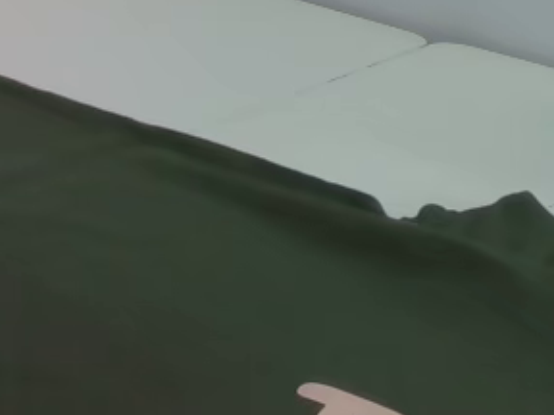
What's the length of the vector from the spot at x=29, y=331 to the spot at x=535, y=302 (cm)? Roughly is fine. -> About 22 cm, straight-line.
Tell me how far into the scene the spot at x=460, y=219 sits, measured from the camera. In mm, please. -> 609 mm from the camera.
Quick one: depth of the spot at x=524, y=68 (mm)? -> Its depth is about 922 mm.
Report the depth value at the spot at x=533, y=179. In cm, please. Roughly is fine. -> It's 70 cm away.
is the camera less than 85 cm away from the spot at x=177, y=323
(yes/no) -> Yes
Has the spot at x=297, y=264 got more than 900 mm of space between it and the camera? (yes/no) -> No
